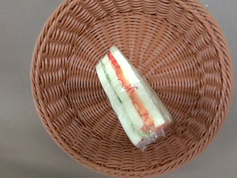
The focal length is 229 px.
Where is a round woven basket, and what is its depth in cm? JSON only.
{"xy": [68, 39], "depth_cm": 34.1}
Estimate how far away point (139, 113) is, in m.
0.274
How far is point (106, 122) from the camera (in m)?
0.388
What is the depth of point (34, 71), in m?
0.328
